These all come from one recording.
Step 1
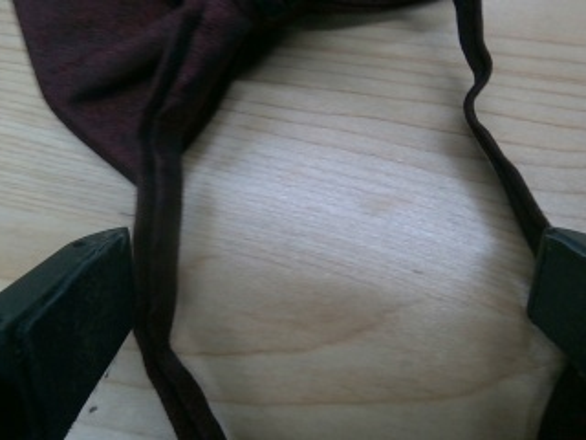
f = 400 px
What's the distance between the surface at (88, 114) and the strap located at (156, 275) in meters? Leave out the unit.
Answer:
0.056
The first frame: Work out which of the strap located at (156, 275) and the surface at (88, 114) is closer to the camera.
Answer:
strap located at (156, 275)
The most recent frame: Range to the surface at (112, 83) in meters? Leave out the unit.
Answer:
0.112
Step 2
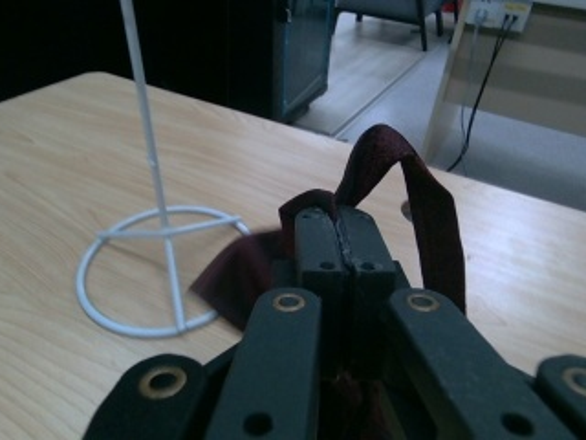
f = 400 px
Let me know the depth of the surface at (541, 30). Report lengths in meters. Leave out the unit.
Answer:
1.159
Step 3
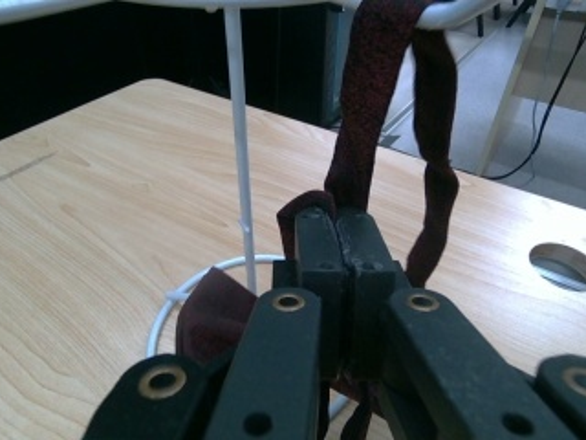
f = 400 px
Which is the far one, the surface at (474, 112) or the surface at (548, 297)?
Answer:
surface at (474, 112)
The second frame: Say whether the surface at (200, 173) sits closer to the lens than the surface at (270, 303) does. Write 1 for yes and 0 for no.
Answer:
0
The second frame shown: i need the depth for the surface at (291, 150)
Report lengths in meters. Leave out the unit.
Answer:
0.457
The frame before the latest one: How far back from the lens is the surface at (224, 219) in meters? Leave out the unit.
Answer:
0.344
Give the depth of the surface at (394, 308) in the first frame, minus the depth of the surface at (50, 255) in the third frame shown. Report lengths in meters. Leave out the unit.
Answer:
-0.211
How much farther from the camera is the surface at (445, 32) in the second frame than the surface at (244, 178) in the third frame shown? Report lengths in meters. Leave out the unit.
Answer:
3.340
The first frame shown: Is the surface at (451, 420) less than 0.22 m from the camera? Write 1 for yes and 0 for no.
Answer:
1
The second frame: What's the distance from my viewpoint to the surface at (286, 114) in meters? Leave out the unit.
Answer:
1.826
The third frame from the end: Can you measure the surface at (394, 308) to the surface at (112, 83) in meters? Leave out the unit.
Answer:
0.098
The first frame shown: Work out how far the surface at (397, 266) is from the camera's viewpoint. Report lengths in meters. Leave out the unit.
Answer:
0.103
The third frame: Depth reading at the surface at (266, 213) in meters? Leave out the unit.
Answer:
0.347
